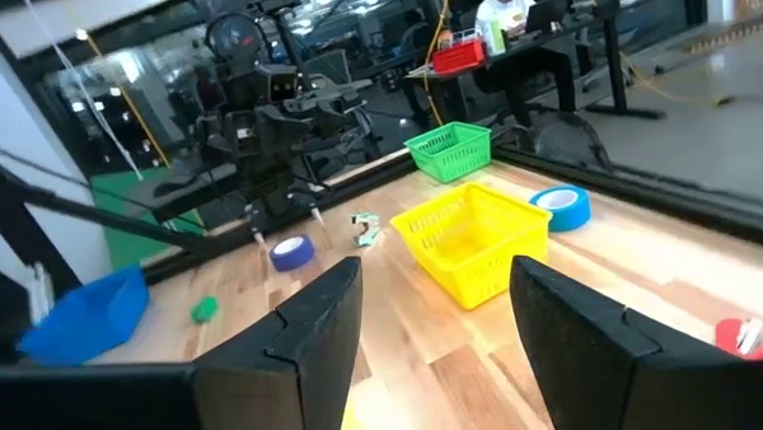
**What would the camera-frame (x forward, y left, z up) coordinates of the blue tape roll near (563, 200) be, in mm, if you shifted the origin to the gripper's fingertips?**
[354, -171, 20]

